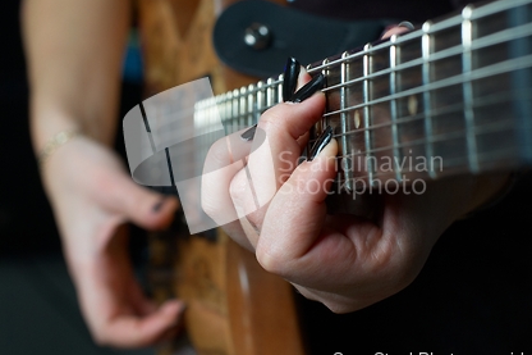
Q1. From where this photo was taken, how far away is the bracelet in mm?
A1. 831

